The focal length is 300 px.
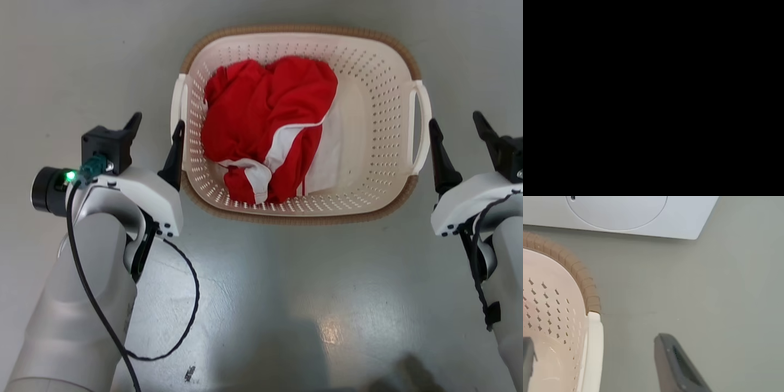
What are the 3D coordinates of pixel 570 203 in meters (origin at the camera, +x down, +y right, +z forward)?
(-0.095, -0.086, 0.303)

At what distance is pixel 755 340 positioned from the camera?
1.251 ft

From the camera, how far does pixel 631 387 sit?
12.60 inches

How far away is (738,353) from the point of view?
0.371 metres

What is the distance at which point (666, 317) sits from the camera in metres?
0.367

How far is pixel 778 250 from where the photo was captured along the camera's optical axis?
0.400 m

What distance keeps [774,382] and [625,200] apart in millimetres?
259

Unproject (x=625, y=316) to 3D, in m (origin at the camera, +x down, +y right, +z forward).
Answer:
(0.027, -0.033, 0.353)

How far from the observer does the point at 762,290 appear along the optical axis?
396mm

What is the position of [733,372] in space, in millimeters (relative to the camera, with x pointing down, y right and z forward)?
(88, 88, 362)

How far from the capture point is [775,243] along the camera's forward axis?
40.0 cm

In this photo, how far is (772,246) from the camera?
399 mm

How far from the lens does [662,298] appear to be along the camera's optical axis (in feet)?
1.225
